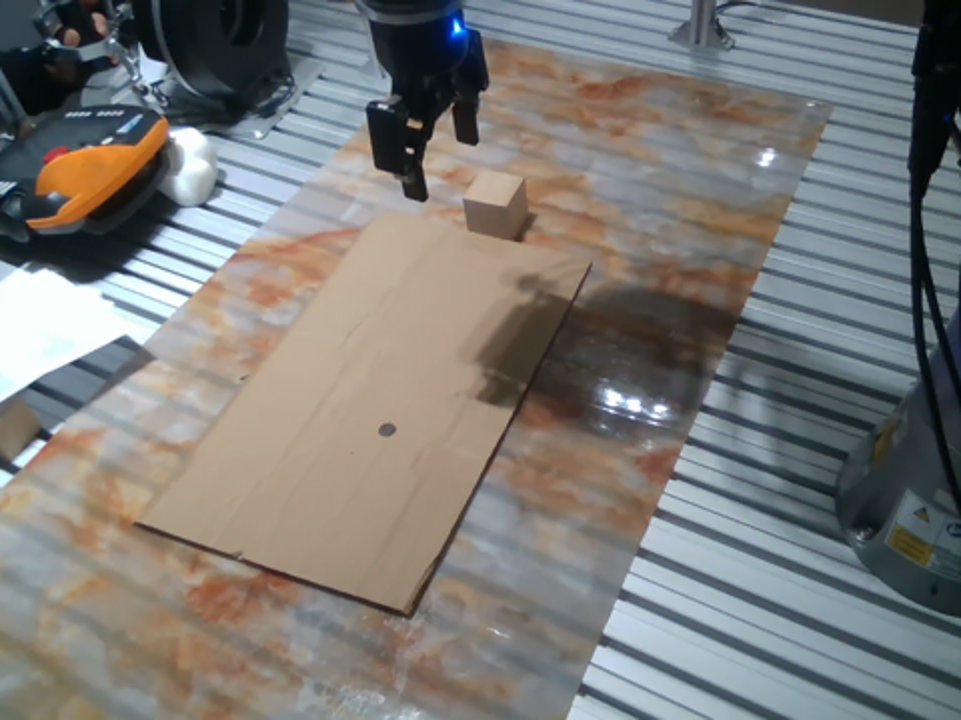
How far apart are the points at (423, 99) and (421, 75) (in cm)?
2.9
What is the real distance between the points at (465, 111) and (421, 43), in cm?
13.2
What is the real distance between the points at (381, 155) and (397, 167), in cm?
1.8
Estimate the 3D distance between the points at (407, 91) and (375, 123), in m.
0.037
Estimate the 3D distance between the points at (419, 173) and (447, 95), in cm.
7.1
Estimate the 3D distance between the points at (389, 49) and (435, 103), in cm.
5.9
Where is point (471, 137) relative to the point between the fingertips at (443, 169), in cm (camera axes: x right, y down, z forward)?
2.4, -3.3, 1.8
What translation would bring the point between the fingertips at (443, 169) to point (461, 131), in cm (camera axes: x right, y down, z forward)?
1.4, -3.9, 1.8
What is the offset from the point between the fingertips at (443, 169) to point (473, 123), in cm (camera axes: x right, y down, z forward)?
2.7, -4.3, 0.4
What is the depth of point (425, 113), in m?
0.757
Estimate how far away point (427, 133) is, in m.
0.762
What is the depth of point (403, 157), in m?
0.748
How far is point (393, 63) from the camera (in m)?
0.722
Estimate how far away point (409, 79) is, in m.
0.728
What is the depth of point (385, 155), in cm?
76.0
